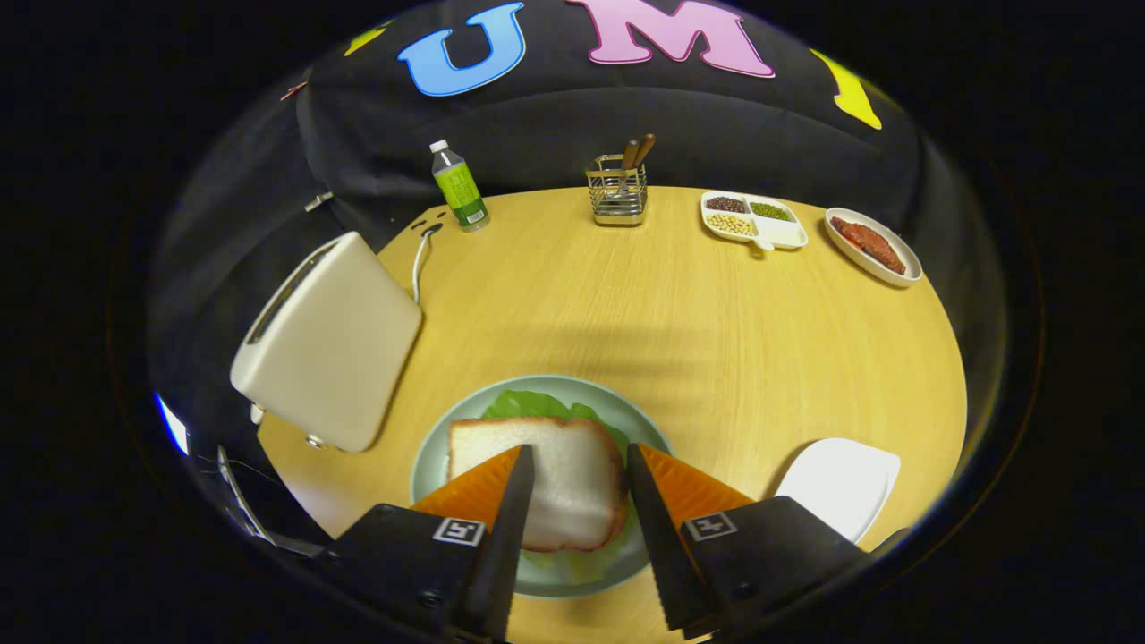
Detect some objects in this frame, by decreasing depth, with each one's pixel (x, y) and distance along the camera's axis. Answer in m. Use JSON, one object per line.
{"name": "green labeled bottle", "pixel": [453, 175], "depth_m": 0.401}
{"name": "metal wire basket", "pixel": [618, 196], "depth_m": 0.392}
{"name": "white divided tray", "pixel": [770, 233], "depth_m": 0.320}

